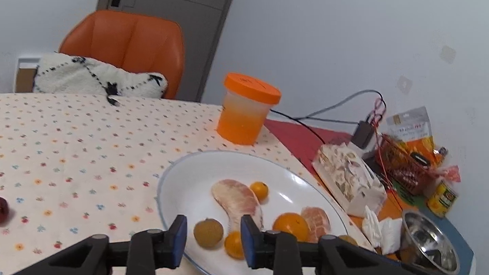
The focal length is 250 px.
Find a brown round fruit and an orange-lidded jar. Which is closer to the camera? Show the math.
Brown round fruit: at (208, 233), depth ≈ 21.3 cm
Orange-lidded jar: at (248, 107), depth ≈ 40.5 cm
Compare the depths: 21.3 < 40.5
Closer: brown round fruit
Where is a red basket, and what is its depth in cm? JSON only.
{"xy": [401, 162], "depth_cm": 55.9}
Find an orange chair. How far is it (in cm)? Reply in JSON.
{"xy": [129, 43], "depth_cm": 81.5}
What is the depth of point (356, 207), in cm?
33.9
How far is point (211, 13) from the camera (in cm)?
153.4
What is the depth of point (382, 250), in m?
0.291
